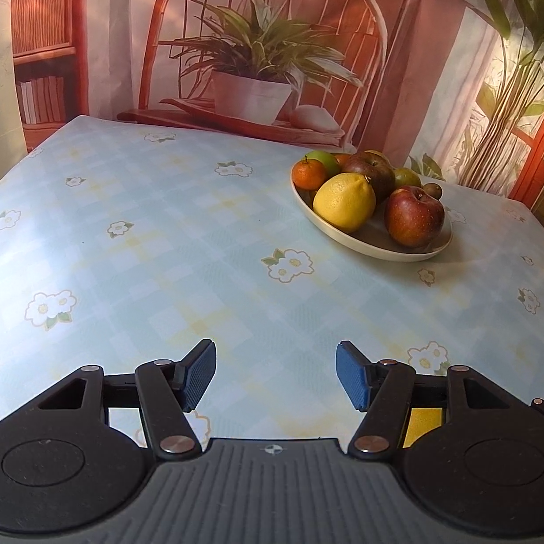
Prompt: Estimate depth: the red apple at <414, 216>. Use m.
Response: Roughly 0.291 meters.

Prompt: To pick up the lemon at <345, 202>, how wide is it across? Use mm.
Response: Roughly 51 millimeters.

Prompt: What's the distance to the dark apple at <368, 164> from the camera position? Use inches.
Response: Roughly 12.8 inches.

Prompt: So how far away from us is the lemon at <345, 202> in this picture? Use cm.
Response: Roughly 28.4 centimeters.

